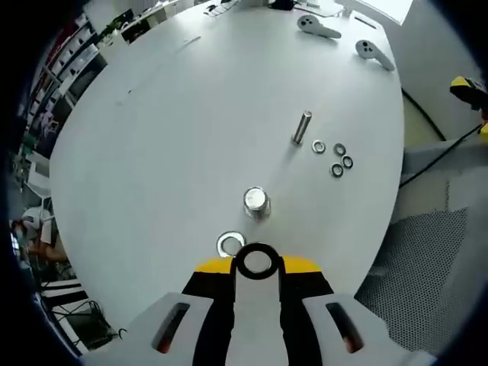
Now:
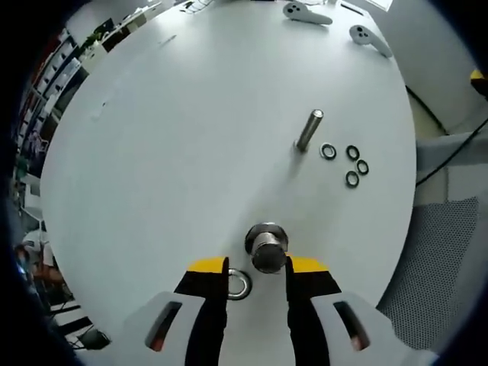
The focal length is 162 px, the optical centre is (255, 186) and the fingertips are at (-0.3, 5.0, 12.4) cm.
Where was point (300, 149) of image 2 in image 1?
[295, 142]
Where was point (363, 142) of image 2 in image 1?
[351, 142]
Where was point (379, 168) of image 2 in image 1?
[363, 165]
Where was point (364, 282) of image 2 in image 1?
[343, 274]
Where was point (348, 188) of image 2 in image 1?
[333, 178]
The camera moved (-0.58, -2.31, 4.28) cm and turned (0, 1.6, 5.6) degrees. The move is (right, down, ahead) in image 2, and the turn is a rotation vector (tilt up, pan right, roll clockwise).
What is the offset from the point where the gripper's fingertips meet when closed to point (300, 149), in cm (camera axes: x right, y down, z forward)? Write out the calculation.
In image 1: (295, 142)
Lens distortion: small
Corrected for the turn = (295, 142) rotated by (0, -1.6, -5.6) degrees = (286, 139)
Shift in x = 286 - 300 = -14 px
Pixels from centre = 286 - 255 = 31 px
Depth = (focal length * move right - pixels from centre * move ahead) / shift = (162 * (-0.58) - 31 * 4.28) / (-14) = (-93.96 - 132.68) / (-14) = -226.64 / (-14) = 16.2 cm
Right of the camera ≈ 4.7 cm
Down from the camera ≈ -3.9 cm
From the fingertips = (right, down, depth) - fingertips = (4.7, -3.9, 16.2) - (-0.3, 5.0, 12.4) = (5.0, -8.9, 3.8) cm
Would the fingertips close on that exact spot? no
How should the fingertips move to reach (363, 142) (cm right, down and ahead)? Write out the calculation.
In image 1: (351, 142)
Lens distortion: too large to triangulate
Depth ≈ 16.8 cm
Right of the camera ≈ 13.8 cm
Down from the camera ≈ -5.7 cm
From the fingertips = (right, down, depth) - fingertips = (13.8, -5.7, 16.8) - (-0.3, 5.0, 12.4) = (14.1, -10.7, 4.4) cm
Would the fingertips close on that exact spot? no
